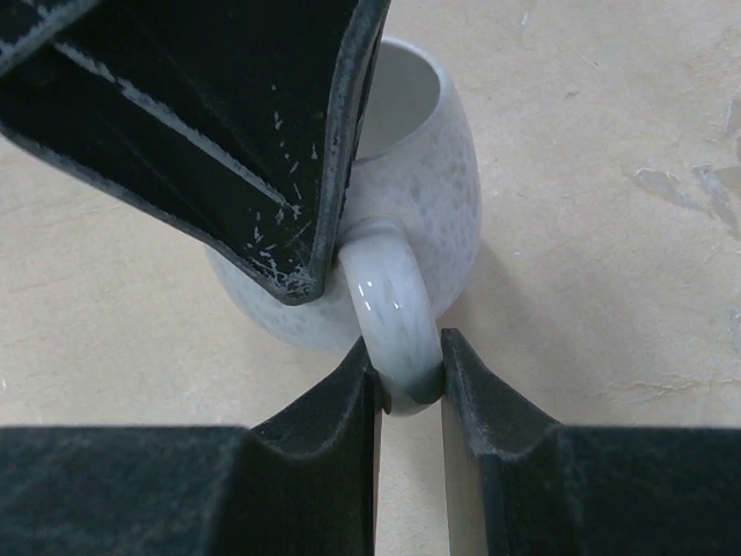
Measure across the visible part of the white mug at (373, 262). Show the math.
Physical size ≈ 7.9 cm
Endpoints: (305, 346), (473, 142)
Apparent size = √((473 - 305)² + (346 - 142)²) = 264 px
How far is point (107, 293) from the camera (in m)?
0.239
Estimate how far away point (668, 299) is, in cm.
21.7
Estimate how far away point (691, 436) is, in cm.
3.4
